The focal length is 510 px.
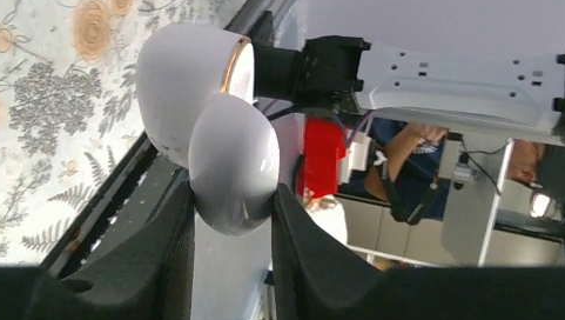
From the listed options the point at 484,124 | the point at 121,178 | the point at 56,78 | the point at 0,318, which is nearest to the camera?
the point at 0,318

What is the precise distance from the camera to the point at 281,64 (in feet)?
1.903

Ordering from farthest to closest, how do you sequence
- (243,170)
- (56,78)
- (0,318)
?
1. (56,78)
2. (243,170)
3. (0,318)

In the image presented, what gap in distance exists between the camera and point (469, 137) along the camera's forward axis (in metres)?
1.102

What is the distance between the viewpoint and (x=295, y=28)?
840mm

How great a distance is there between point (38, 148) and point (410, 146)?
56.91 inches

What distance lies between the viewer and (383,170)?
1.687 meters

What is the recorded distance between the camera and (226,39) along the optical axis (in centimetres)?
13.4

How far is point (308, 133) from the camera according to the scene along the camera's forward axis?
1063 millimetres

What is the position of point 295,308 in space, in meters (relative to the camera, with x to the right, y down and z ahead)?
(0.002, 0.024, 0.086)

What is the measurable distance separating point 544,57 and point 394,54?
0.461 feet

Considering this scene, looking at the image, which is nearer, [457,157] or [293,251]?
[293,251]

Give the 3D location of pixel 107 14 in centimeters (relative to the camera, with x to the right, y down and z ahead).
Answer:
(-12.1, -10.0, 33.5)

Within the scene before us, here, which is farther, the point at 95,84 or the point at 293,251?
the point at 95,84

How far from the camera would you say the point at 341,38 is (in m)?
0.558

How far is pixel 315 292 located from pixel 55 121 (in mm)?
280

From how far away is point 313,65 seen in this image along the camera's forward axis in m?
0.564

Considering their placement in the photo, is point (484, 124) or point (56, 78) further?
point (484, 124)

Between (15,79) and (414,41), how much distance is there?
0.746 m

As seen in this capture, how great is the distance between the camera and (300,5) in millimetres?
838

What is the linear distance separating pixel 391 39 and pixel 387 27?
0.081 ft

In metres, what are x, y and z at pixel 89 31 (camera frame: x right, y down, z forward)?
(-0.127, -0.085, 0.320)

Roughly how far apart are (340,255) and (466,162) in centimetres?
113.3
